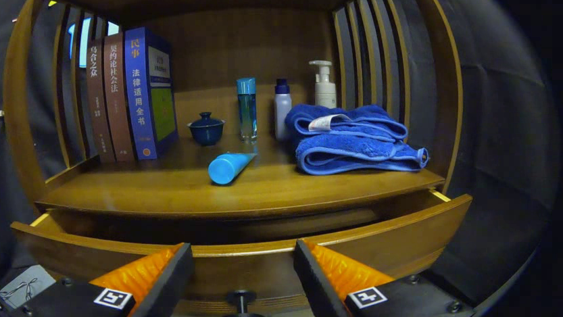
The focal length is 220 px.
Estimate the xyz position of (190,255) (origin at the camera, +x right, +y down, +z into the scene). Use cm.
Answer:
(-5.6, 7.3, 12.3)

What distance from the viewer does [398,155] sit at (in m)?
0.253

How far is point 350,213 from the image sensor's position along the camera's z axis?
218mm

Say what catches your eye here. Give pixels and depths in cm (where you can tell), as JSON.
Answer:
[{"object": "pump bottle", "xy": [324, 84], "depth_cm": 41.8}, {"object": "countertop", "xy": [184, 187], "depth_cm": 22.7}, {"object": "blue tube", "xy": [230, 167], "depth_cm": 22.8}, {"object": "folded blue towel", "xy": [349, 143], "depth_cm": 24.1}, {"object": "small lidded cup", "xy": [206, 128], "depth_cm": 37.2}, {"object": "white bottle", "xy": [283, 109]}]

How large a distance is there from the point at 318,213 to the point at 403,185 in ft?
0.355

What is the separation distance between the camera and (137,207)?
17.5 cm

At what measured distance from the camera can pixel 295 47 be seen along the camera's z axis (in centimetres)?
46.5

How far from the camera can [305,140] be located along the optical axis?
260 mm

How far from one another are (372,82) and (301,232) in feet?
1.099

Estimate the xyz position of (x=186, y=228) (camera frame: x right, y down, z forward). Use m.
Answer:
(-0.089, 0.078, 0.190)

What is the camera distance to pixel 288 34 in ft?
1.483

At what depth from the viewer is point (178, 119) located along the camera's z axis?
468mm

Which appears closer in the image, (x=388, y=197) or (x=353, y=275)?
(x=353, y=275)

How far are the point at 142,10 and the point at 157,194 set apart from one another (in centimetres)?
45.9

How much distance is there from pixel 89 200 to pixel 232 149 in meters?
0.249

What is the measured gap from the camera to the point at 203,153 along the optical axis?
13.87 inches

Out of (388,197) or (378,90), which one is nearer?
(388,197)
